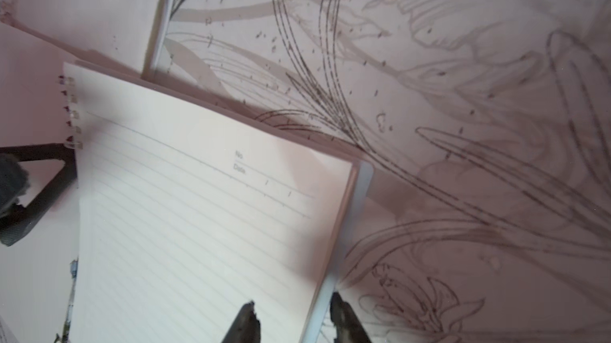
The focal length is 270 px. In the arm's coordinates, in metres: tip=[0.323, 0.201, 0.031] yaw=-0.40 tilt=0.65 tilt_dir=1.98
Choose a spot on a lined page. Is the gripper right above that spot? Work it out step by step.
Lined page: pixel (211, 203)
Spot straight below the gripper: (316, 298)
Offset right in the image: about -0.053 m
Offset up in the image: about 0.033 m
Image right, in the arm's axes = (cos(yaw), sin(yaw)) = (cos(-0.40), sin(-0.40)) = (0.921, -0.389)
Image up, in the arm's axes = (-sin(yaw), cos(yaw)) = (0.389, 0.921)
Move = offset right * image right + offset up * image up = -0.053 * (0.921, -0.389) + 0.033 * (0.389, 0.921) = (-0.036, 0.051) m
Goal = tip + move = (0.323, 0.201) + (-0.036, 0.051) = (0.287, 0.252) m
Distance to move = sqrt((-0.036)^2 + 0.051^2) = 0.062 m
Lined up (within 0.02 m)? 0.062 >= 0.02, so no
